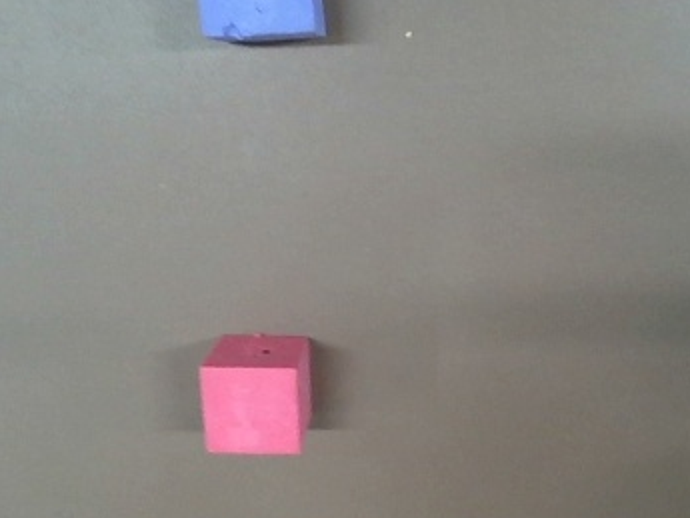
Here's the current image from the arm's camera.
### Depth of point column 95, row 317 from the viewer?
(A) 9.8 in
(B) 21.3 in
(B) 21.3 in

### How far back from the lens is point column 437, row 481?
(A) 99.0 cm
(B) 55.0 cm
(B) 55.0 cm

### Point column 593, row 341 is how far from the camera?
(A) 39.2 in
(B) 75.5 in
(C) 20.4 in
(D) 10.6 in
(C) 20.4 in

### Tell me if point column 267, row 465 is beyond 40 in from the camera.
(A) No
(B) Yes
(A) No

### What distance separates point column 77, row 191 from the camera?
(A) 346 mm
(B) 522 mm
(B) 522 mm

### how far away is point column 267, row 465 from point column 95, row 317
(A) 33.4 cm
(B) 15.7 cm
(B) 15.7 cm

